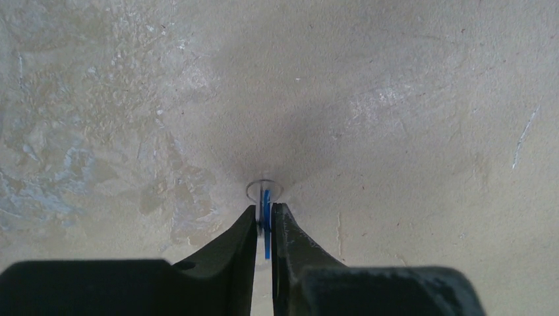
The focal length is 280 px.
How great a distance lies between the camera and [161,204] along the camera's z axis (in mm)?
159

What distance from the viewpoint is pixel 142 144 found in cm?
14.1

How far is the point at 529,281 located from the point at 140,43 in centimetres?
29.9

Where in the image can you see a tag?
[267, 213]

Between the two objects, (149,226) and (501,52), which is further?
(149,226)

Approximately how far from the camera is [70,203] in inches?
6.09

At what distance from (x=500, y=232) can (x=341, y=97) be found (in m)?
0.147

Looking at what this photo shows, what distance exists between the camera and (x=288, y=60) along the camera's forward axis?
0.411 feet

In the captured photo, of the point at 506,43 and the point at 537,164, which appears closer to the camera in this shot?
the point at 506,43

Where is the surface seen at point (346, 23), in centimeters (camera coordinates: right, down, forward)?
(2.6, -5.8, 11.9)

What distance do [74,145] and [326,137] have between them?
0.126 m

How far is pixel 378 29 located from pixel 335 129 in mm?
48

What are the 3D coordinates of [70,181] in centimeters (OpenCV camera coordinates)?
(-11.3, 1.1, 14.8)

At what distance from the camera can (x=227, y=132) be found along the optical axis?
14.0cm

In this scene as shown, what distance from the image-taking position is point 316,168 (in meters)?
0.153

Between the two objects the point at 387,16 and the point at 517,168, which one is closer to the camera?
the point at 387,16

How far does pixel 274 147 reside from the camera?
0.478ft

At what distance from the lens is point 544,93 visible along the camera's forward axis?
140mm
